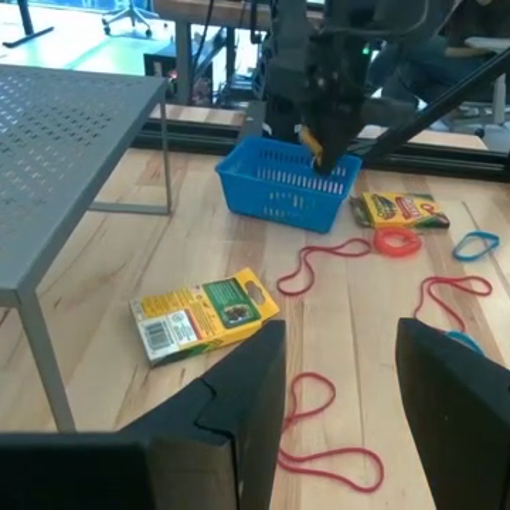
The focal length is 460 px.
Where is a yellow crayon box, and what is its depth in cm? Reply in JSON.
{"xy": [193, 319], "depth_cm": 39.0}
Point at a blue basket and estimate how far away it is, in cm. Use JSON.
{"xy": [275, 190], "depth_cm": 51.5}
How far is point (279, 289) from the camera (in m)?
0.45
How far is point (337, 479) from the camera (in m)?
0.30
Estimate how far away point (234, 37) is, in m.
2.67
